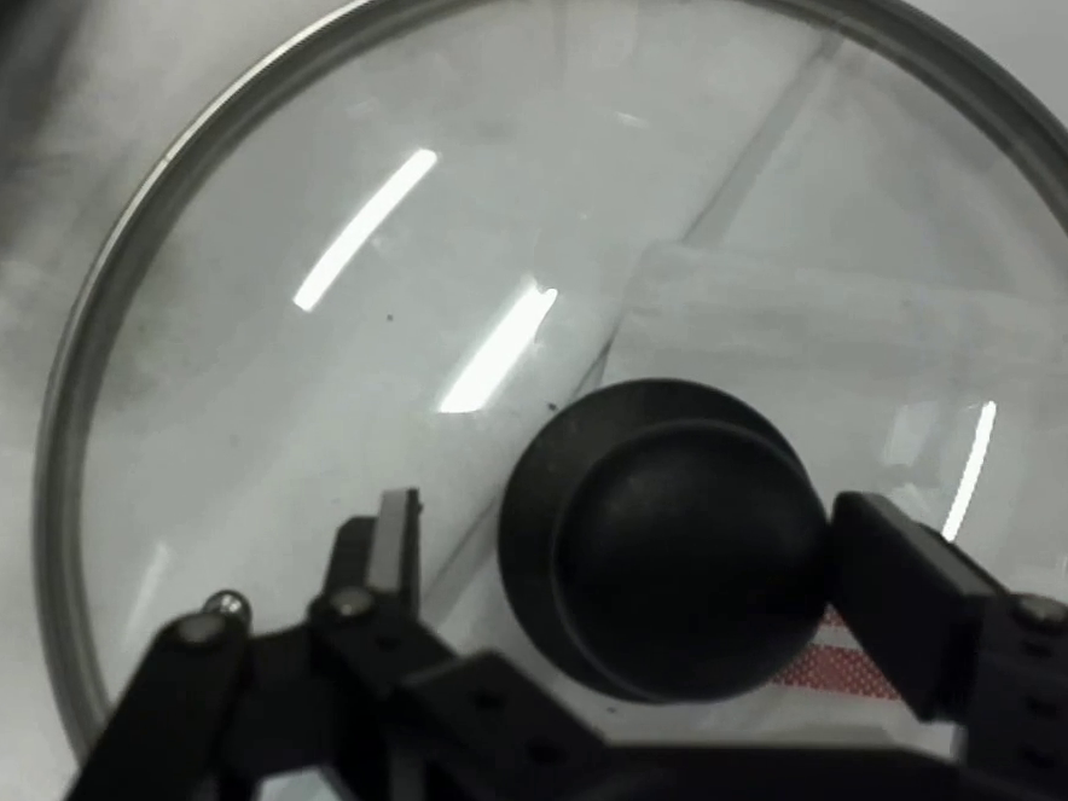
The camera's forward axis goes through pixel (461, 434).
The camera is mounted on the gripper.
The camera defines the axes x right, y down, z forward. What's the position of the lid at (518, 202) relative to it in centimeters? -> (1.3, -5.2, 19.9)
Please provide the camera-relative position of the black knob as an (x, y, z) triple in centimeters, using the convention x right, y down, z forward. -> (3.4, 1.4, 14.9)
